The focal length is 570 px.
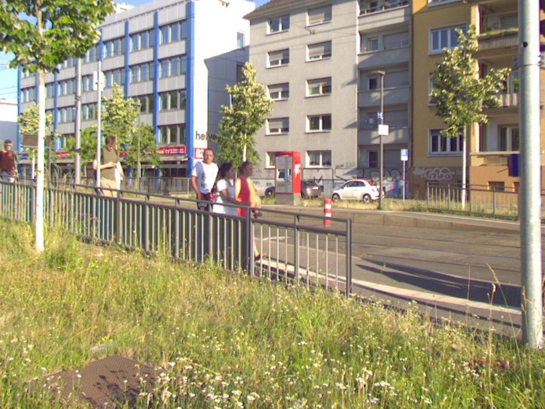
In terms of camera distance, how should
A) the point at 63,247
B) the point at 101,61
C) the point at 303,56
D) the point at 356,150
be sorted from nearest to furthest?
the point at 63,247, the point at 101,61, the point at 356,150, the point at 303,56

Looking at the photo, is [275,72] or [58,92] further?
[58,92]

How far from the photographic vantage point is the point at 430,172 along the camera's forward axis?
38585mm

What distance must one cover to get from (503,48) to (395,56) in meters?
8.84

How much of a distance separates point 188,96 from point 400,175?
911 inches

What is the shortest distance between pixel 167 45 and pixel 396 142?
27.5 m

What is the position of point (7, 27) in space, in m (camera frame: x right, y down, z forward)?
(-3.41, -2.20, 7.12)

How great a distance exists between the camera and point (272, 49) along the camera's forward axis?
1860 inches

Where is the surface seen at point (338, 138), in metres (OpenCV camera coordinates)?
(4.96, -4.88, 43.22)

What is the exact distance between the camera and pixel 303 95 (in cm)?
4525

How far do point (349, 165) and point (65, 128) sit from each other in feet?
135

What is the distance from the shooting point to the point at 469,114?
1895 cm

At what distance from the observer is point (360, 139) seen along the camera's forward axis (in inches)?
1661

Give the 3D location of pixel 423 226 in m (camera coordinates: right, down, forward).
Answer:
(4.06, 0.57, 15.60)

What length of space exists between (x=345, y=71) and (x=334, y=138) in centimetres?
497

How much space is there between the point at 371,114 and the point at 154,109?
80.4 feet

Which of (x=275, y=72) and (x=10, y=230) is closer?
(x=10, y=230)

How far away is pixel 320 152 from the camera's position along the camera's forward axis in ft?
146

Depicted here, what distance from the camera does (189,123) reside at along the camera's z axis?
5393cm

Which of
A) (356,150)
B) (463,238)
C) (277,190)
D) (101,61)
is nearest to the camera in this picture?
(101,61)

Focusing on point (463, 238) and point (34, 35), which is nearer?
point (34, 35)

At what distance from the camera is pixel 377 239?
12959 mm

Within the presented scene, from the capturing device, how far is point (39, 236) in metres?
9.38
